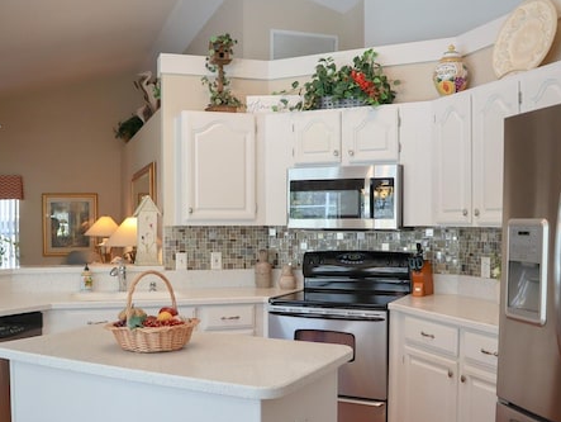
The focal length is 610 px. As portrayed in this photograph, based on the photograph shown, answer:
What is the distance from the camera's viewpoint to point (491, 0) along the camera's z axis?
15.2ft

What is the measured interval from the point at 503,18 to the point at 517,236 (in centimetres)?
156

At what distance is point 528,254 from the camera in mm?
2290

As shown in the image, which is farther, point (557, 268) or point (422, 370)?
point (422, 370)

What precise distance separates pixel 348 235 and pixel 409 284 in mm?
605

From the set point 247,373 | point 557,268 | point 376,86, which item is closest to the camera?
point 247,373

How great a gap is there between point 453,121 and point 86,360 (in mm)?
2403

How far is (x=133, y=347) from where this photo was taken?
6.57 ft

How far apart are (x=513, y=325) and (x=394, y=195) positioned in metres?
1.49

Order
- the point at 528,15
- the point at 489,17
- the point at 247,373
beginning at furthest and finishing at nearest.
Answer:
the point at 489,17 > the point at 528,15 > the point at 247,373

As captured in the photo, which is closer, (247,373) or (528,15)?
(247,373)

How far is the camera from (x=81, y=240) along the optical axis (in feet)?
27.6

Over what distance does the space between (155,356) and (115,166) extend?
7.01 m

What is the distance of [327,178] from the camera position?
12.8 ft

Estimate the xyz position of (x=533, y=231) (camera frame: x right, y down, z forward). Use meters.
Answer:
(0.91, 0.08, 2.27)

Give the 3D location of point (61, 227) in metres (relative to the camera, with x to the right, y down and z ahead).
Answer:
(-3.04, 0.23, 8.37)

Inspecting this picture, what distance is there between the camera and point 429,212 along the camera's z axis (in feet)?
12.1

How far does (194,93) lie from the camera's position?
14.3ft

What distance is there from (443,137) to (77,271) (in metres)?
2.47

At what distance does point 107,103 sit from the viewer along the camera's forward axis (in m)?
8.61

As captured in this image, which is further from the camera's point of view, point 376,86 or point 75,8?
point 75,8

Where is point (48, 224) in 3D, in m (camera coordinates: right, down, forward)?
(-3.21, 0.19, 8.33)

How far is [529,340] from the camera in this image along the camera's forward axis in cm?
228
